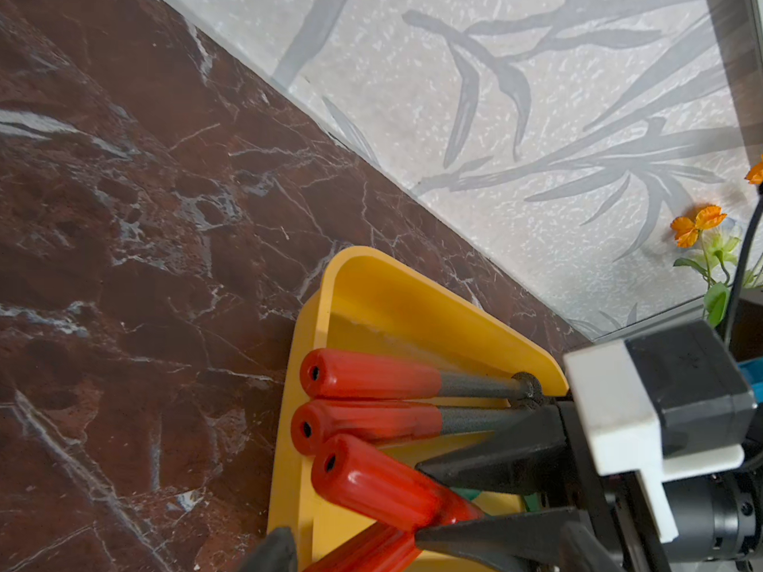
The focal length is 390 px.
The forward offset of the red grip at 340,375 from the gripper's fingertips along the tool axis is 0.103 m.
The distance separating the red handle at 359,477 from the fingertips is 0.067 m.
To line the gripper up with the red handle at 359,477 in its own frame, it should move 0.028 m to the left and 0.033 m down.
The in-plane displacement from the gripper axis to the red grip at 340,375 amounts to 0.045 m to the left and 0.022 m down.
